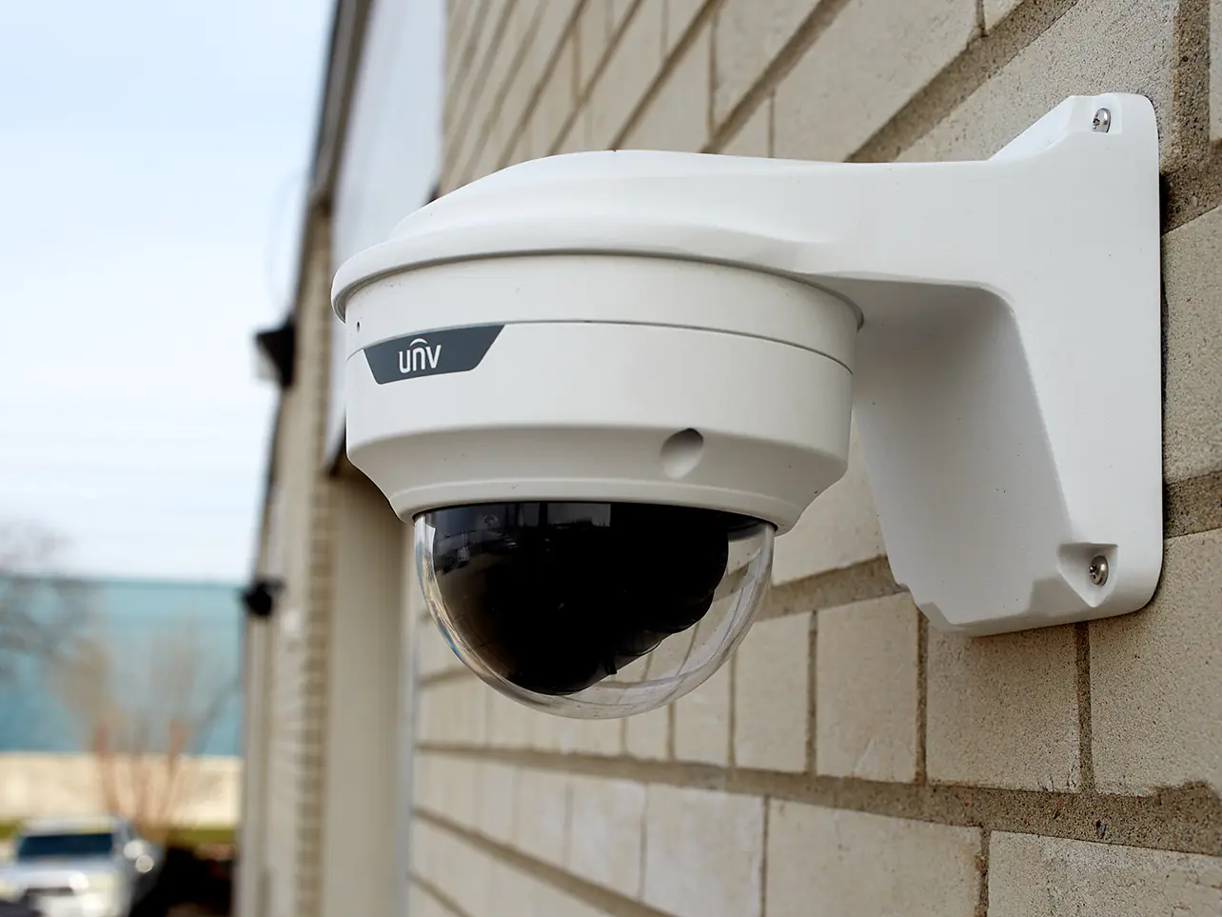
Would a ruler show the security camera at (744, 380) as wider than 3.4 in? Yep.
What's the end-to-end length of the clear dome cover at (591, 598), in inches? Best guess, 3.7 in.
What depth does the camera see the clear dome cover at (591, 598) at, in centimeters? I'd say 59.9 cm.
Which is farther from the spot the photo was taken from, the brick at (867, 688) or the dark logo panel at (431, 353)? The brick is further away.
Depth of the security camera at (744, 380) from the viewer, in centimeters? Roughly 58.3 cm.
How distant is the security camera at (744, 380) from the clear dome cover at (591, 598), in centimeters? It comes to 7.3 cm.
